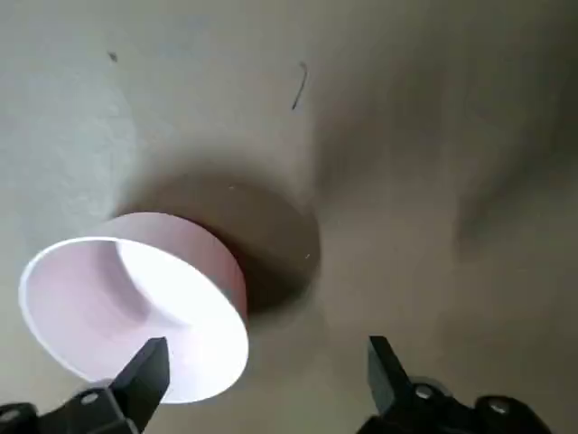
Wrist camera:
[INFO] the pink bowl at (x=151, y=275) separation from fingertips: 10.9cm.
